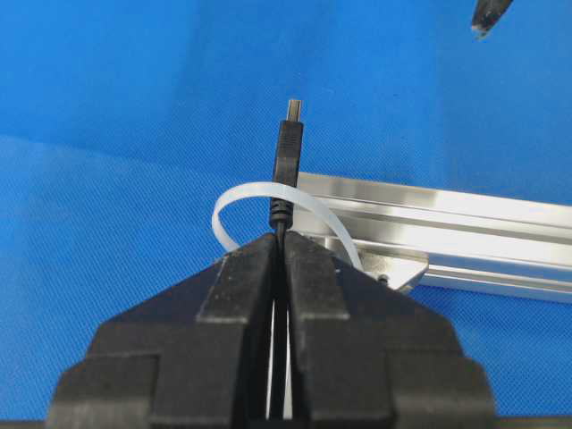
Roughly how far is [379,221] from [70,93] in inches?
6.36

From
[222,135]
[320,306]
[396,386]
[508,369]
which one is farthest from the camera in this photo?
[222,135]

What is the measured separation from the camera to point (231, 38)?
29.2 cm

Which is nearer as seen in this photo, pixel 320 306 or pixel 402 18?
pixel 320 306

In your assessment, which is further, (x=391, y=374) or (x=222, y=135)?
(x=222, y=135)

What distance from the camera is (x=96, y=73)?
0.920 ft

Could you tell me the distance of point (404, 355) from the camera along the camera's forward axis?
0.079m

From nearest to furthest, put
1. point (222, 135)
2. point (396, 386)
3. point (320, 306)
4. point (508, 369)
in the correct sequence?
point (396, 386), point (320, 306), point (508, 369), point (222, 135)

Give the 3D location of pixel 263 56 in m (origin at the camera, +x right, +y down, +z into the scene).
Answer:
(-0.009, -0.082, 0.286)

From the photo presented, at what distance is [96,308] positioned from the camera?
0.714 feet

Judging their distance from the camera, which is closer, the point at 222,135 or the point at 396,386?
the point at 396,386

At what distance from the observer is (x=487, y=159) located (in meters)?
0.254

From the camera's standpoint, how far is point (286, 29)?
0.972 ft

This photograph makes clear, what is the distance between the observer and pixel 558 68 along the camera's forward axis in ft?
0.927

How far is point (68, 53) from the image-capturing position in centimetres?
28.8

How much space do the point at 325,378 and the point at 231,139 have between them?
0.637ft

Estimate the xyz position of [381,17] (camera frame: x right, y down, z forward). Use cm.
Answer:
(5.1, -10.6, 30.1)

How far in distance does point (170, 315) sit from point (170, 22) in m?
0.244

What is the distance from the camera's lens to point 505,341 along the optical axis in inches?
8.39

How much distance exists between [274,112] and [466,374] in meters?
0.207

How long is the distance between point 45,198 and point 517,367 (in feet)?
0.645

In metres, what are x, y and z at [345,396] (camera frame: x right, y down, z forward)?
(0.008, 0.022, 0.073)

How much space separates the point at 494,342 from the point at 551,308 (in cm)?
2.8
